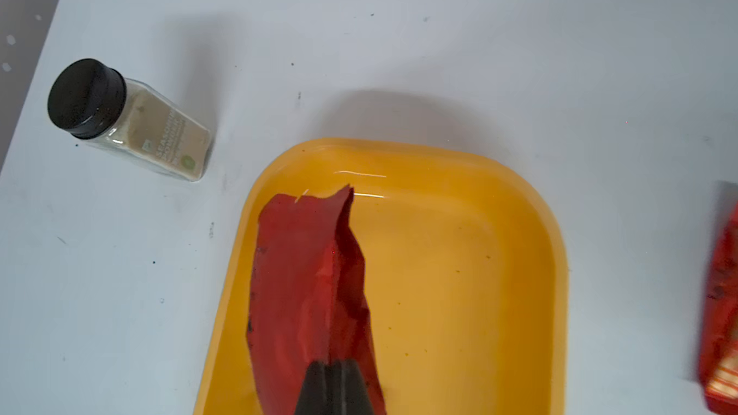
What's the depth of the spice jar in this frame (inches)? Round it. Tell me briefly. Its depth is about 8 in.
Does the spice jar measure wider than 4 in across? no
